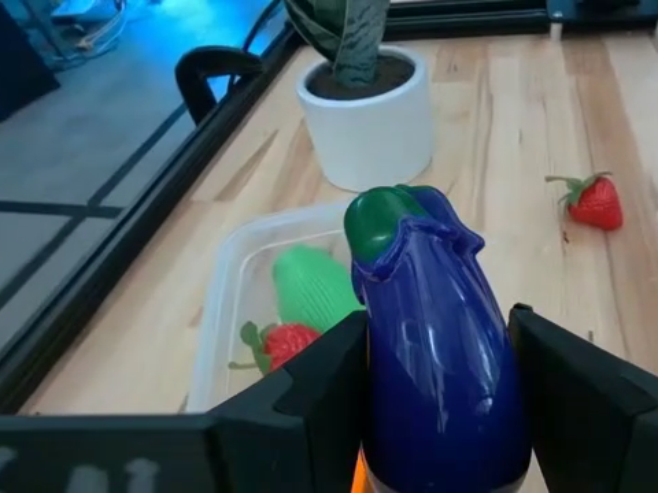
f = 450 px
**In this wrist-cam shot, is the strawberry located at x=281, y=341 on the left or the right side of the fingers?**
left

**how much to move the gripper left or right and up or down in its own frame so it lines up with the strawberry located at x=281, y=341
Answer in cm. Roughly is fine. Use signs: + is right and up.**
-6, -4

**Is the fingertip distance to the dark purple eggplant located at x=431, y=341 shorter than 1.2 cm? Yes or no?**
No

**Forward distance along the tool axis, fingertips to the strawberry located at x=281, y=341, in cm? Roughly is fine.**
7

